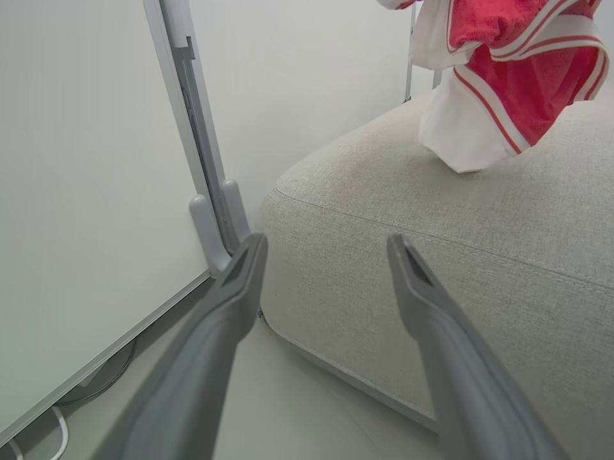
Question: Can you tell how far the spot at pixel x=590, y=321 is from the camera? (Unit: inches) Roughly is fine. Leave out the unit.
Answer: 8

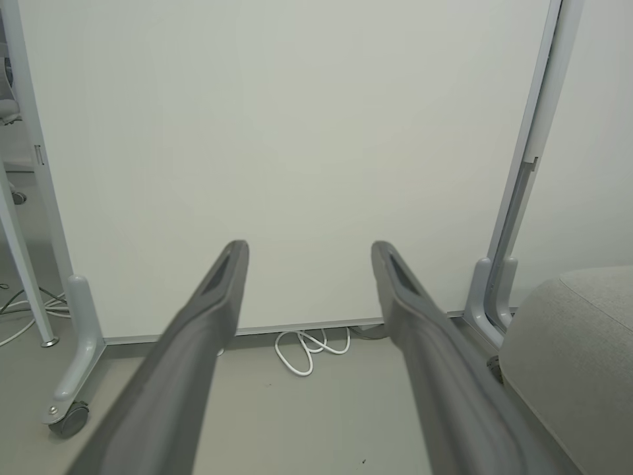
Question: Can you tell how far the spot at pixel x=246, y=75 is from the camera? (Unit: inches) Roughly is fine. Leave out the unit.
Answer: 23

